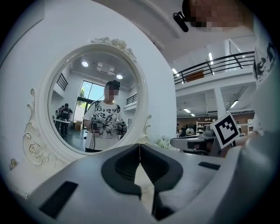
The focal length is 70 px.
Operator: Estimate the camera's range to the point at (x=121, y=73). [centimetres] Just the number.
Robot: 35.8
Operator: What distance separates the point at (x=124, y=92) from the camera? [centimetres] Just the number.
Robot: 36.4
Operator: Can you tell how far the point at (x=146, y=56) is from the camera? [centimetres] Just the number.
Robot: 52.3
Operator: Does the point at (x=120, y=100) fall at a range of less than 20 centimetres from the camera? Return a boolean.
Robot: False
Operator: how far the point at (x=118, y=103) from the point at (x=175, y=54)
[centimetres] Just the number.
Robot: 440.8
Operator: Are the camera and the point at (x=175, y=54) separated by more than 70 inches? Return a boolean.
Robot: True
